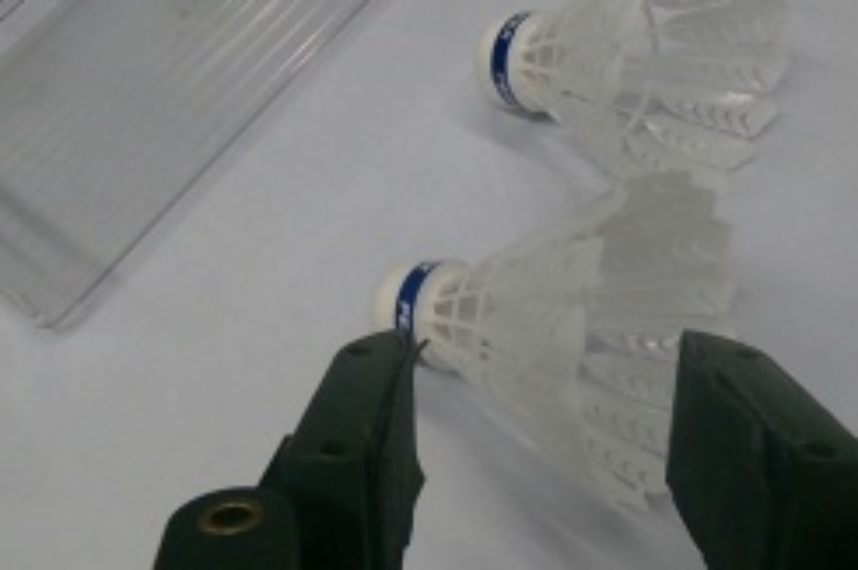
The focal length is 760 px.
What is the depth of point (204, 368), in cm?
21.1
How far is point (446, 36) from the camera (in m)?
0.25
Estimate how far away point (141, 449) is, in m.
0.20
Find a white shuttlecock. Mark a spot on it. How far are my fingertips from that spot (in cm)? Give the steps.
Where the fingertips would meet: pixel (545, 418), depth ≈ 11.2 cm
White shuttlecock: pixel (618, 85), depth ≈ 17.2 cm
Forward = object depth - fingertip depth = 17.2 - 11.2 = 6.0 cm
Right of the fingertips ≈ 2.1 cm
Down from the fingertips ≈ -7.2 cm
Straight-line distance = √(forward² + right² + down²) = √(6.0² + 2.1² + (-7.2)²) = 9.6 cm
